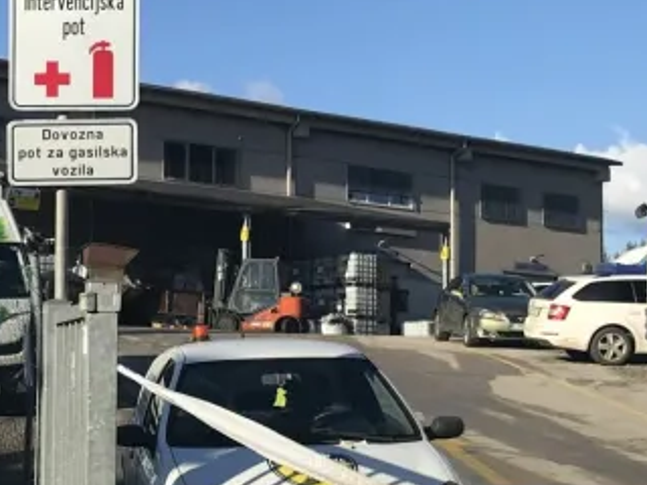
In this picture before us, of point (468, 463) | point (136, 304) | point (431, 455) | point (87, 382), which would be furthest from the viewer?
point (136, 304)

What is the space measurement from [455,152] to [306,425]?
150 feet

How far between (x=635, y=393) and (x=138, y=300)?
19.1m

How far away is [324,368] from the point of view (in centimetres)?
965

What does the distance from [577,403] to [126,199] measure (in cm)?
2432

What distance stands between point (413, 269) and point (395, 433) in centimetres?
4246

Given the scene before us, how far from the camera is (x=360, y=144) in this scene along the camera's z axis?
51812 mm

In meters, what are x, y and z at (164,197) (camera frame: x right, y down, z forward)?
(-4.51, -1.31, 43.15)

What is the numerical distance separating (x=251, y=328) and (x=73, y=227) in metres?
9.18

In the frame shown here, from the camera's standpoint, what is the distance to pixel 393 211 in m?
51.2

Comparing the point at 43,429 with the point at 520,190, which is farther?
the point at 520,190

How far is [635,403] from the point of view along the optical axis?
72.0 feet

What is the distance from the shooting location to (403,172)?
2090 inches

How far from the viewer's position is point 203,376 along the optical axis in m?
9.62

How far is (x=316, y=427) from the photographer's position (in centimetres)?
913

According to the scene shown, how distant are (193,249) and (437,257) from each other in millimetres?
10462

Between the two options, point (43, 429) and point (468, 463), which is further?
point (468, 463)

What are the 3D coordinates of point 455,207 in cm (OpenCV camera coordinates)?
(452, -122, 5449)

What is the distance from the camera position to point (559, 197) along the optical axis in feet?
194

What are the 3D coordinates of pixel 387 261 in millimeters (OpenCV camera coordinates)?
(1824, 576, 45653)

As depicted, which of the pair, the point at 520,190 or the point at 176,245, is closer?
the point at 176,245

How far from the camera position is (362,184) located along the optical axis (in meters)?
51.9

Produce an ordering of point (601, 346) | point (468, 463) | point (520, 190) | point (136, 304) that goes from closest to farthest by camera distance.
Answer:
point (468, 463), point (601, 346), point (136, 304), point (520, 190)
